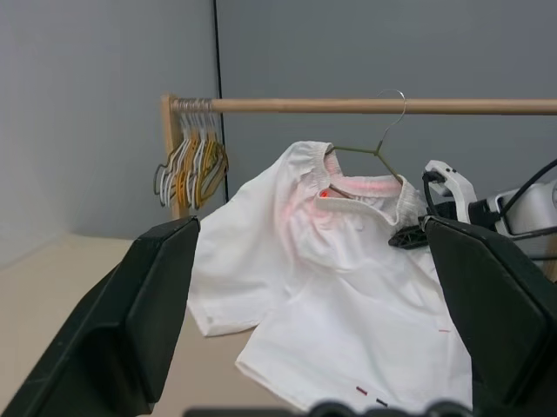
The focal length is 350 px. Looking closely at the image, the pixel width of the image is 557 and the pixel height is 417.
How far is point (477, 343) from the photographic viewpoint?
0.077 m

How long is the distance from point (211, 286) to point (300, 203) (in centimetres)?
17.9

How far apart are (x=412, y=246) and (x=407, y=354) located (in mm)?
139

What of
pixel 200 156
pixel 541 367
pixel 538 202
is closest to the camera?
pixel 541 367

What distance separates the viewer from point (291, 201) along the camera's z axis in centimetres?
52.2

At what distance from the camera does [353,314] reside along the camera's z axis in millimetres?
468

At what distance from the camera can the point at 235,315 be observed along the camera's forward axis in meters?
0.498

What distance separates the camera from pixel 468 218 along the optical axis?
0.383 meters

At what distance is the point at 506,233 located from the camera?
37.1 cm

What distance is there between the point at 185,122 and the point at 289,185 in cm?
36.3

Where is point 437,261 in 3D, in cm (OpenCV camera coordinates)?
(4.6, 1.5, 9.9)

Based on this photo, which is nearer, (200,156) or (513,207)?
(513,207)

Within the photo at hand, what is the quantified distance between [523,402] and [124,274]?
0.265ft

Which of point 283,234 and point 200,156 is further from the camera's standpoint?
point 200,156

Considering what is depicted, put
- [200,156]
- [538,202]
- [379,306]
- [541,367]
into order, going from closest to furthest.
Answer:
[541,367] → [538,202] → [379,306] → [200,156]

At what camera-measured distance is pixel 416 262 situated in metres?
0.469

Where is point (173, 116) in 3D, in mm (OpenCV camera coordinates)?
(-227, -201, 747)

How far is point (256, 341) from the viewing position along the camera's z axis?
0.465 metres

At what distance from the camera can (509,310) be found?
0.067 metres

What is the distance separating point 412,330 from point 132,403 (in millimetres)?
434

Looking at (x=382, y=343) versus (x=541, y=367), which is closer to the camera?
(x=541, y=367)

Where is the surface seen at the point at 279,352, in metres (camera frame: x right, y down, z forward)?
(0.003, 0.188, 0.445)

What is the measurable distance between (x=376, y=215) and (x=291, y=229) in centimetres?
12.6
